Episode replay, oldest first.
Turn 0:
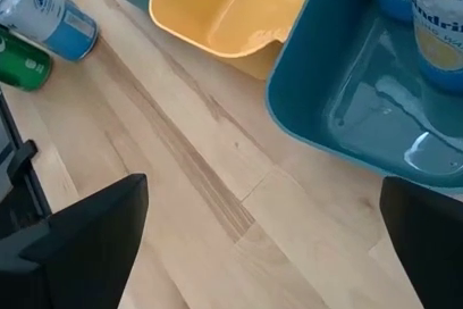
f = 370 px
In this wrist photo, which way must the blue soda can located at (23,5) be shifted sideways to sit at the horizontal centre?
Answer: Right
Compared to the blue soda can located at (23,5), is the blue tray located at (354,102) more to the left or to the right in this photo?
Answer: Right
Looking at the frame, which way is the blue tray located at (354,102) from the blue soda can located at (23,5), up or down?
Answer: Down
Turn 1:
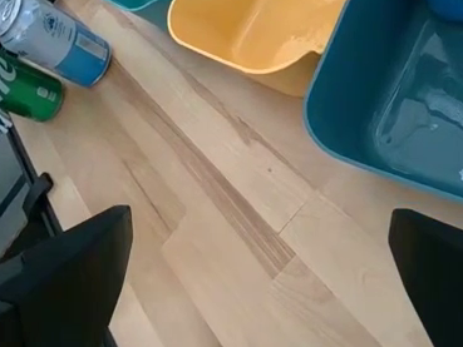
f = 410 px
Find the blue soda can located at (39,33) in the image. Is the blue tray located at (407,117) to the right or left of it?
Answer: Right
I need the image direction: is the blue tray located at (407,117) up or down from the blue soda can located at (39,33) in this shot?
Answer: Down
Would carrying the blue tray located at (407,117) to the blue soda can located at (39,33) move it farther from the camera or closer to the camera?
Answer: Farther
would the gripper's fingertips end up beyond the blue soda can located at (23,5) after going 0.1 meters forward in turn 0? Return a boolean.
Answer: False
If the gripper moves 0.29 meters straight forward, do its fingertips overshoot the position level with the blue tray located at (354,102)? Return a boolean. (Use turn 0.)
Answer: True
